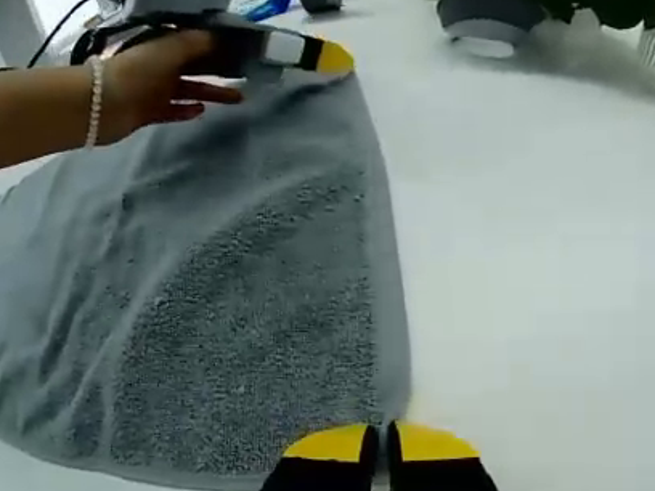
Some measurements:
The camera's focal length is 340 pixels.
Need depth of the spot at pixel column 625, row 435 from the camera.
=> 8.4 centimetres
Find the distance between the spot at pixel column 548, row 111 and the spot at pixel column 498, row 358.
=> 20.8 centimetres
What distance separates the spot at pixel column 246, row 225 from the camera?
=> 18.2 centimetres
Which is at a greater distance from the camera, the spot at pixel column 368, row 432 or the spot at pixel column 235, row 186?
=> The spot at pixel column 235, row 186
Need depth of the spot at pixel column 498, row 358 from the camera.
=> 12.1 centimetres
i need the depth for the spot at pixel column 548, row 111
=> 21.3 centimetres
